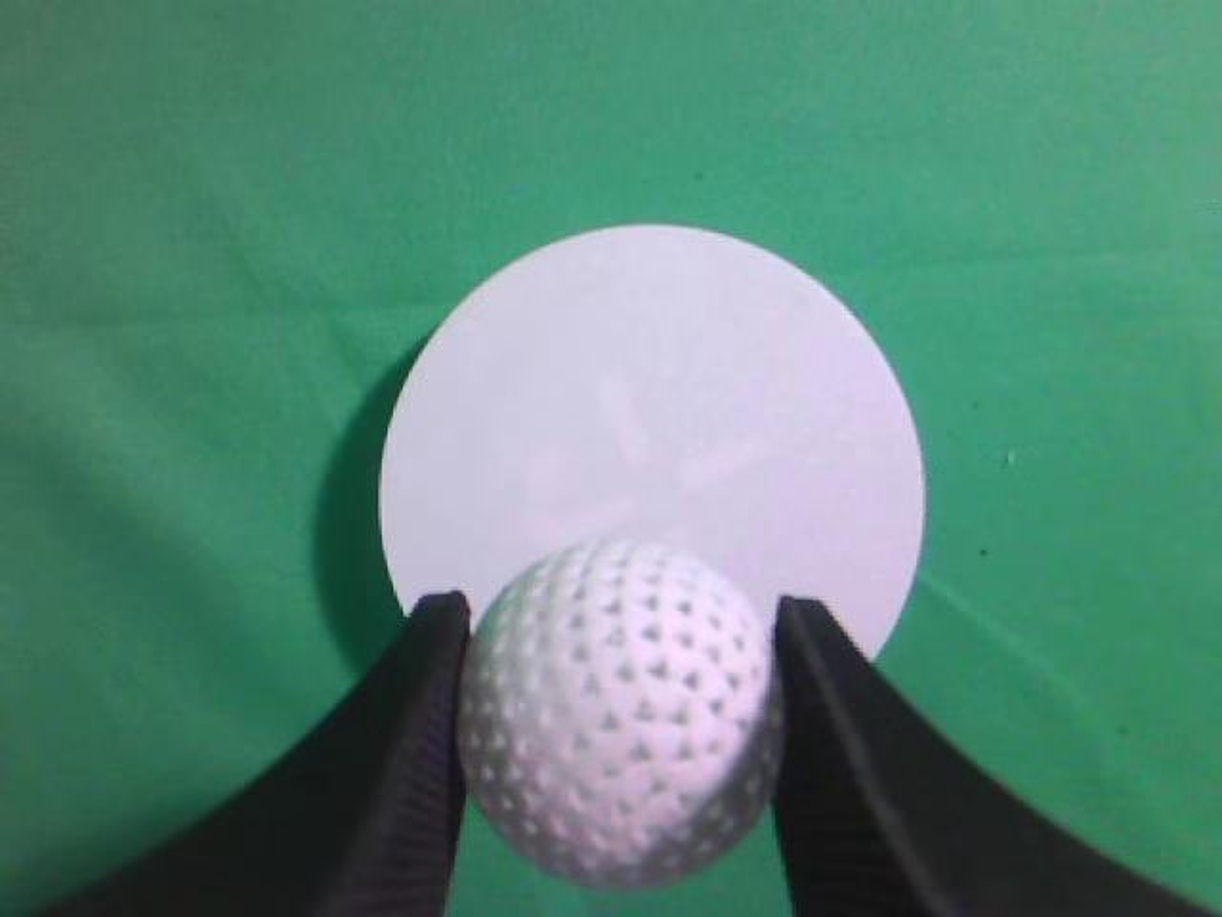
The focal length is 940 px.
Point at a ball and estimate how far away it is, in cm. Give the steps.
Pixel: (623, 734)
Endpoints: (461, 714), (779, 714)
Size in pixels = 779 - 461 = 318 px
Actual size ≈ 3.5 cm
Distance from the camera = focal length · actual size / size in pixels = 940 · 3.5 / 318 = 10.3 cm
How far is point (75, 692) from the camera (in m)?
0.23
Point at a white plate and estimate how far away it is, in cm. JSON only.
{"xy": [650, 426], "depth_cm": 21.7}
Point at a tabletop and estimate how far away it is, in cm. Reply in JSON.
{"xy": [174, 285], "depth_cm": 23.7}
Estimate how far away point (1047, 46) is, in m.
0.22
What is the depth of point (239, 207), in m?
0.24
